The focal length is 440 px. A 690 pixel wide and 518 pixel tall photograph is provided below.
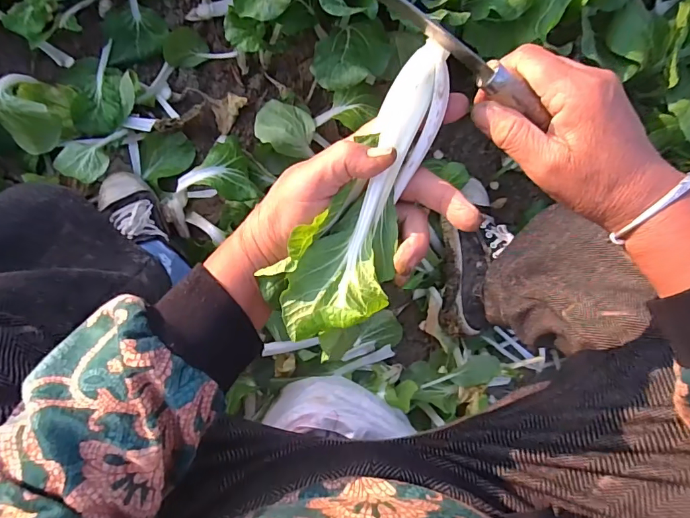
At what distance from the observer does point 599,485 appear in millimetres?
333

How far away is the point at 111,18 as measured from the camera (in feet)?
2.12

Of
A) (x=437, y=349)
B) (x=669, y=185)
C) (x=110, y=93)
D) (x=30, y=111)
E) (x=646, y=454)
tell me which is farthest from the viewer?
(x=437, y=349)

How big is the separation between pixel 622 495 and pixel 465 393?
0.38m

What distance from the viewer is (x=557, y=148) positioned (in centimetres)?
25.2

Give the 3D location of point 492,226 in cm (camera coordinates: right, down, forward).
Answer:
(21.8, -4.8, 65.3)

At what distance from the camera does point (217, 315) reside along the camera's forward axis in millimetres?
269

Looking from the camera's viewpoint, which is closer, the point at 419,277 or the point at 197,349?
the point at 197,349

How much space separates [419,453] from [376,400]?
20.9cm

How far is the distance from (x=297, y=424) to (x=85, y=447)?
0.897ft

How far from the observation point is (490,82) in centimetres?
25.6

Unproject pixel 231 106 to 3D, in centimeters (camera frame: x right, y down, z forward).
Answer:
(-17.1, -23.0, 66.2)

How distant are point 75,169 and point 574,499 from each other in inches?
25.17

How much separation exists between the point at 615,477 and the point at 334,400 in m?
0.29

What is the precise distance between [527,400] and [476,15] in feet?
1.42

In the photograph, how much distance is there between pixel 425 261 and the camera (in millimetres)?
676

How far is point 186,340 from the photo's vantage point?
260mm

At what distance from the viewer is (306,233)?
0.26m

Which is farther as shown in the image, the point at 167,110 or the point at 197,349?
the point at 167,110

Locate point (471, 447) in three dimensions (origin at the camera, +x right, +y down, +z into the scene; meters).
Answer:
(0.107, 0.160, 0.372)

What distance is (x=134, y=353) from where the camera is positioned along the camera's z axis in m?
0.24

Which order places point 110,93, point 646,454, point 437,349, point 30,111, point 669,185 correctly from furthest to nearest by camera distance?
point 437,349 > point 110,93 > point 30,111 > point 646,454 > point 669,185

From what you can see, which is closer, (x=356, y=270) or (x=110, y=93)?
(x=356, y=270)
